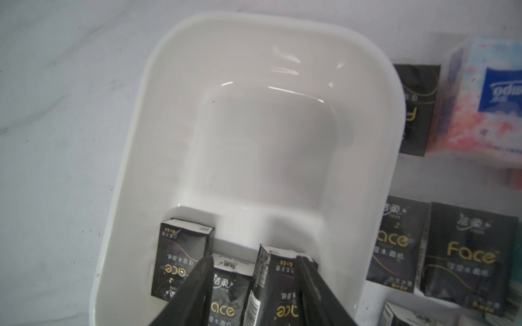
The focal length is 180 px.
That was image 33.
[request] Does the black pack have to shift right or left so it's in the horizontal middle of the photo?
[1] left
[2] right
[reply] [1] left
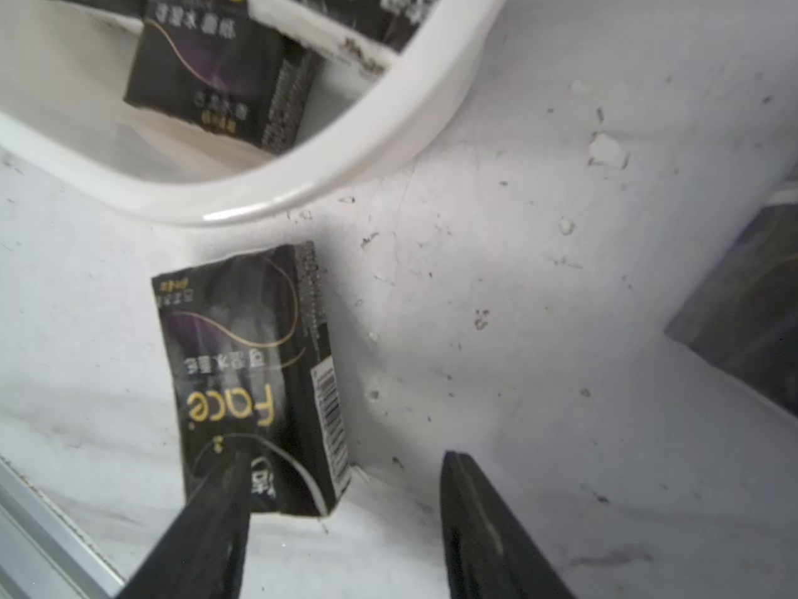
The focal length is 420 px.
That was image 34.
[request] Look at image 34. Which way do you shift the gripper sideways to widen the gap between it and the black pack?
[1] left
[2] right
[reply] [2] right
